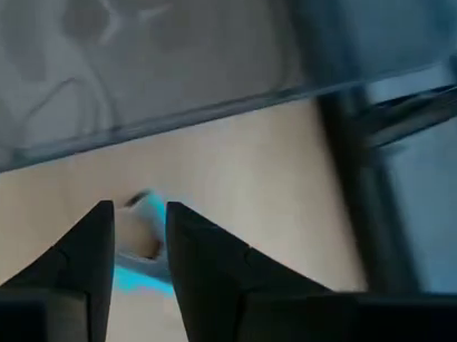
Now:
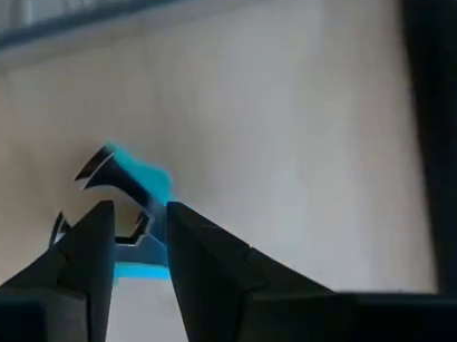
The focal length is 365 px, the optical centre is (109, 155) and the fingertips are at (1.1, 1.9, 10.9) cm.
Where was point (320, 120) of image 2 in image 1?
[271, 197]
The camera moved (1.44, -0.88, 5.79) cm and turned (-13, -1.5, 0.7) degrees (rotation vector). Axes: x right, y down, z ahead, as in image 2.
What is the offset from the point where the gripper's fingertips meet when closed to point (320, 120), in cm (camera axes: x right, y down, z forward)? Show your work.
In image 1: (271, 197)
Lens distortion: small
Corrected for the turn = (271, 197) rotated by (13, 1.5, -0.7) degrees = (283, 112)
Disparity in x = 283 - 320 = -37 px
Pixels from centre = 283 - 109 = 174 px
Depth = (focal length * move right - pixels from centre * move ahead) / disparity = (365 * 1.44 - 174 * 5.79) / (-37) = (525.6 - 1007.46) / (-37) = -481.86 / (-37) = 13.0 cm
Right of the camera = (x - centre x) * depth / focal length = (320 - 109) * 13.0 / 365 = 7.5 cm
Down from the camera = (y - centre y) * depth / focal length = (120 - 155) * 13.0 / 365 = -1.2 cm
From the fingertips = (right, down, depth) - fingertips = (7.5, -1.2, 13.0) - (1.1, 1.9, 10.9) = (6.4, -3.1, 2.1) cm
Is that point where the fingertips would close? no
